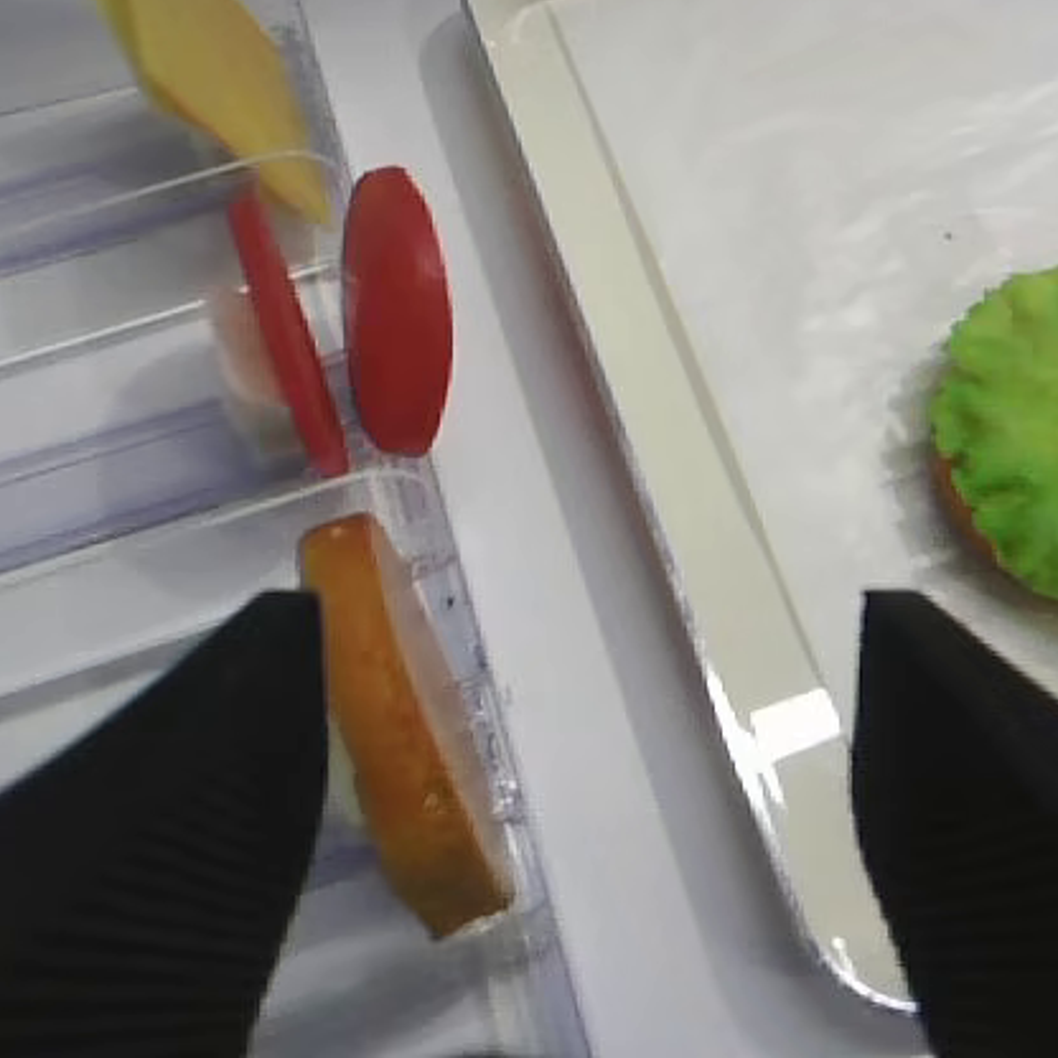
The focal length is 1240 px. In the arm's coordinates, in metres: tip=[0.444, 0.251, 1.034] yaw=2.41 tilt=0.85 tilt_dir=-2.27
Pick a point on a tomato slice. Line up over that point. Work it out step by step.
Tomato slice: pixel (395, 288)
Where the gripper would land: (616, 902)
Offset right in the image ~ -0.056 m
Offset up in the image ~ 0.146 m
Image right, in the arm's axes = (cos(yaw), sin(yaw)) = (cos(2.41), sin(2.41)) = (-0.744, 0.668)
Image up, in the arm's axes = (-sin(yaw), cos(yaw)) = (-0.668, -0.744)
Move = offset right * image right + offset up * image up = -0.056 * (-0.744, 0.668) + 0.146 * (-0.668, -0.744) = (-0.056, -0.146) m
New position = tip + move = (0.444, 0.251) + (-0.056, -0.146) = (0.388, 0.105) m
Distance to move = sqrt((-0.056)**2 + (-0.146)**2) = 0.156 m
Lined up before moving (within 0.02 m)? 0.156 >= 0.02, so no
